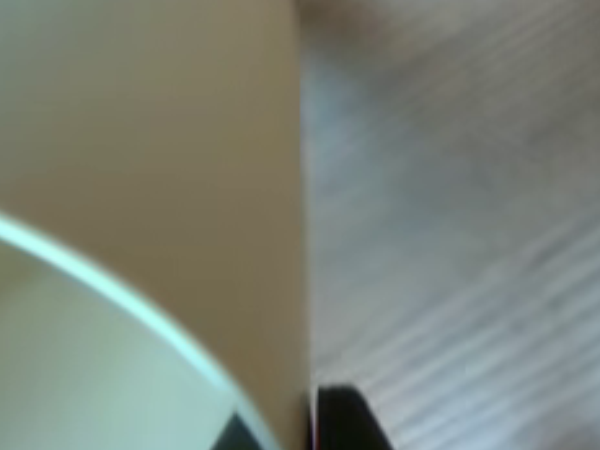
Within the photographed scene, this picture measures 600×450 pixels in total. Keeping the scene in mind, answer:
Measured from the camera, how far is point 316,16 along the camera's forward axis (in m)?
0.327

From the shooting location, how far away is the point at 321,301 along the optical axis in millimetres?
365

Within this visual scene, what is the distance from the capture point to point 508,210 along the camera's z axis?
0.340m

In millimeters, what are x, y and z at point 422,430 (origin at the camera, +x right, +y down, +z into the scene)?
(53, 88, 377)

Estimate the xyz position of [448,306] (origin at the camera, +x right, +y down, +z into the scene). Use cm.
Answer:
(6.2, 3.3, 35.7)

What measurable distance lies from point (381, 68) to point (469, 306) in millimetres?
106

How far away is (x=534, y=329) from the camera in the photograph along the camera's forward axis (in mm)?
354

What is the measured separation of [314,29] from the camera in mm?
329

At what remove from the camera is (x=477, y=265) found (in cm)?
34.9

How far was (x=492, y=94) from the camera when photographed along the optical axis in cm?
32.6

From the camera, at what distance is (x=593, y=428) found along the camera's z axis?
0.363 meters

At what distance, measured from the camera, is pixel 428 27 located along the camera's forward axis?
0.322 metres

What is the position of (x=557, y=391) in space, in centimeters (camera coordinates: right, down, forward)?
(10.7, 6.8, 36.0)
